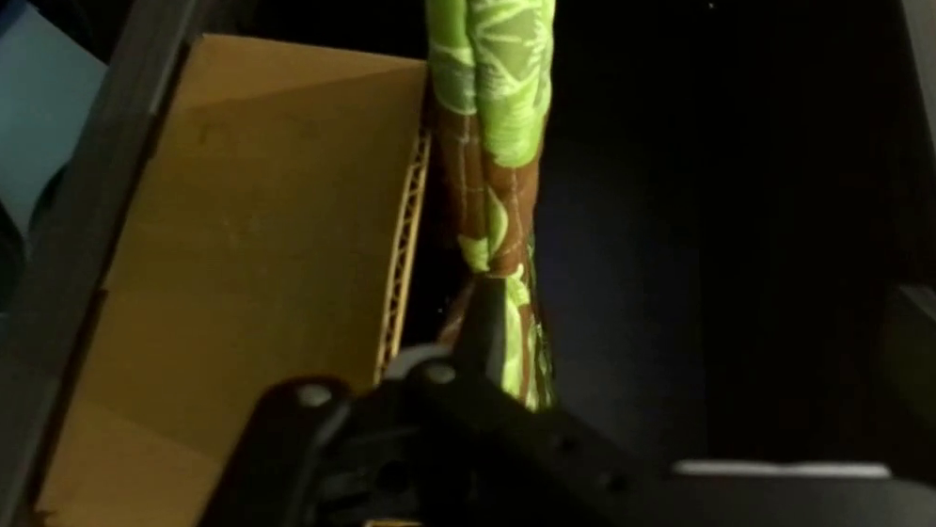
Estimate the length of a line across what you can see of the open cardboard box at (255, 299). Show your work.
True size ~ 11.3 cm
Opposite edges: (113, 255), (397, 343)
Size in the image = sqrt((397 - 113)**2 + (343 - 255)**2) = 297 px
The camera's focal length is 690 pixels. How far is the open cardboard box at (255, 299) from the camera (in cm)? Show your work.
Distance = focal length * true size / size in the image = 690 * 11.3 / 297 = 26.3 cm
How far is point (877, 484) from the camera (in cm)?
9.2
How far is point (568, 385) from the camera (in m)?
0.65
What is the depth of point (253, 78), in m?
0.28
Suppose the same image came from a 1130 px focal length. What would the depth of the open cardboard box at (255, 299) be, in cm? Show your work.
Distance = focal length * true size / size in the image = 1130 * 11.3 / 297 = 43.0 cm
